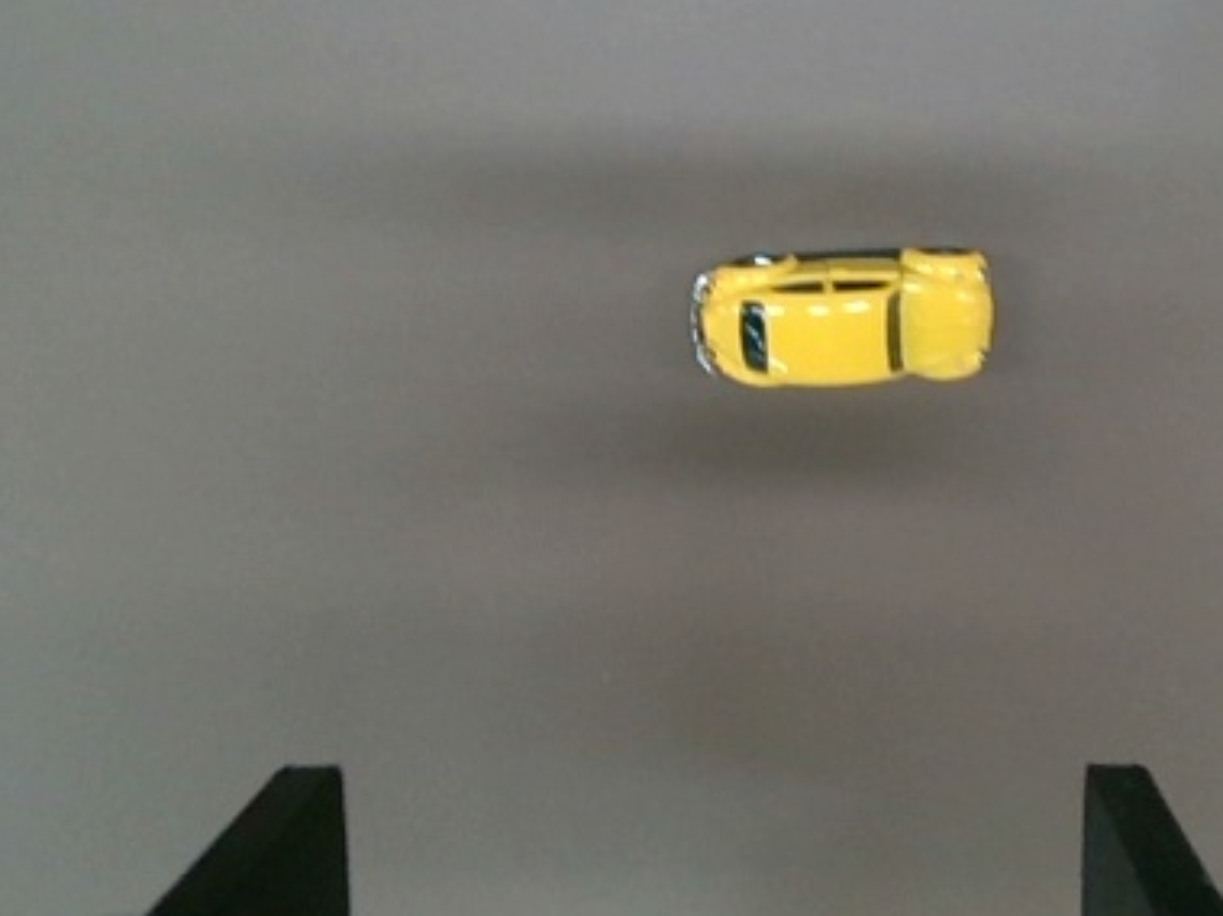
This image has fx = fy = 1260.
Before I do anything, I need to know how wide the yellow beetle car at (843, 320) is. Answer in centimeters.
Just about 4.8 centimeters.

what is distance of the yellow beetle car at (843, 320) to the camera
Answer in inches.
The camera is 17.2 inches from the yellow beetle car at (843, 320).

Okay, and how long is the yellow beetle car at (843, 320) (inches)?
It measures roughly 4.3 inches.

